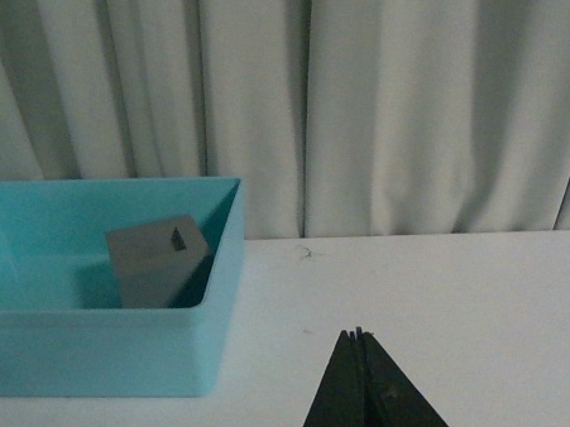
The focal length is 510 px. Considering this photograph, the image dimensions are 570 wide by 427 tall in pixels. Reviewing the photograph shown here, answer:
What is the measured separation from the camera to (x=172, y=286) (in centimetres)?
47.0

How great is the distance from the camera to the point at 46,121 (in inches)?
23.22

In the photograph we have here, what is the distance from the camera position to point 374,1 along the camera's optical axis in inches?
19.03

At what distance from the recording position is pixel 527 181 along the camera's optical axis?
0.616m

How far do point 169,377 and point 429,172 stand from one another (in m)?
0.380

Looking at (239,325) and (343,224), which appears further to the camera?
(343,224)

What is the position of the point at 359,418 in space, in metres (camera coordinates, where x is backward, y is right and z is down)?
(-0.073, 0.011, 0.030)

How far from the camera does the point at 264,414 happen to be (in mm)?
412

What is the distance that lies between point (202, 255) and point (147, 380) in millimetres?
120

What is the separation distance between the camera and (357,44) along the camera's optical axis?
0.506 metres

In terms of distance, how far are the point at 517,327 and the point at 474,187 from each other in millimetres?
201

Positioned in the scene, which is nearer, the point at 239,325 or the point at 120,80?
the point at 239,325

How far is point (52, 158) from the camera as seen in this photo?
2.004 ft

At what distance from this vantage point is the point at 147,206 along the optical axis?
0.595 m

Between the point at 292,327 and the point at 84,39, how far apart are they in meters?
0.365

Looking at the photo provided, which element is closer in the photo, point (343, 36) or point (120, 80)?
point (343, 36)

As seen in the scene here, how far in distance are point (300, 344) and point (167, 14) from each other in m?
0.349

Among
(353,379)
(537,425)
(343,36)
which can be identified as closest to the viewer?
(353,379)

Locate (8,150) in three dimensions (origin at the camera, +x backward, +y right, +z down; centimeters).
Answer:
(-59.1, -32.2, -7.3)

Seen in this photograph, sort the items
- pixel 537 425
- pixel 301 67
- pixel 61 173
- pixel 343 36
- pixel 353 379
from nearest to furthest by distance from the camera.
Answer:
pixel 353 379
pixel 537 425
pixel 343 36
pixel 301 67
pixel 61 173

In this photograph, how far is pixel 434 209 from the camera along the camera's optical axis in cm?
63.5

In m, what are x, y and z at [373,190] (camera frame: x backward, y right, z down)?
(-0.607, 0.107, -0.028)

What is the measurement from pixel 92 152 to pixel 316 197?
0.876ft
